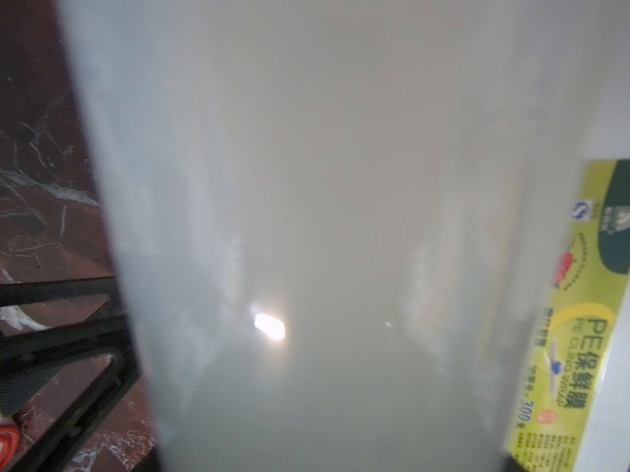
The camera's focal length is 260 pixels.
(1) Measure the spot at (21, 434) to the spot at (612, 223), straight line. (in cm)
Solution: 43.0
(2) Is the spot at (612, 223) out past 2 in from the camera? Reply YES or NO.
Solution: YES.
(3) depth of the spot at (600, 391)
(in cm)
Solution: 10.7
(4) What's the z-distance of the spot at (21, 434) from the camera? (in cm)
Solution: 24.7
